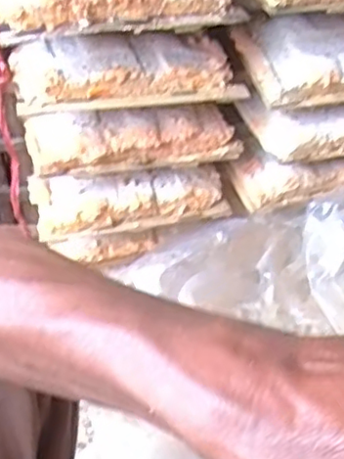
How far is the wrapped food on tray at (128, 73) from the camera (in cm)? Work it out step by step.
Opposite edges: (12, 80), (230, 63)
Real size ≈ 22.6 cm
Size in the image = √((230 − 12)² + (80 − 63)²) = 219 px
Focal length ≈ 630 px
Distance = focal length × real size / size in the image = 630 × 22.6 / 219 = 65.0 cm
